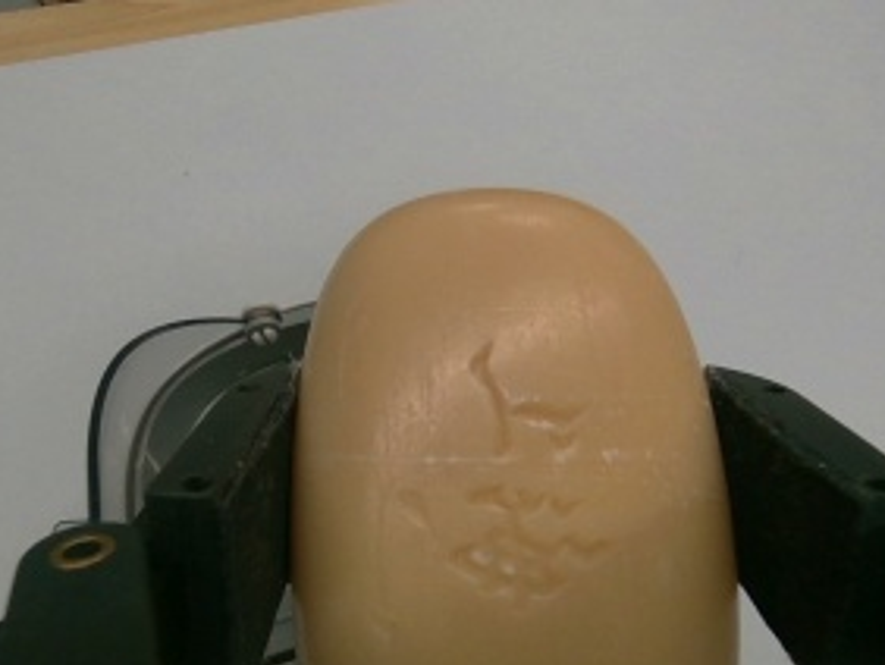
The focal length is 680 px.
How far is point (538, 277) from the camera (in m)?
0.088
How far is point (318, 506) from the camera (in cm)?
8.0
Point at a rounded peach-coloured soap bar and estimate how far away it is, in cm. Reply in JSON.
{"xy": [516, 563], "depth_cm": 7.4}
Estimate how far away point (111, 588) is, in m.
0.060
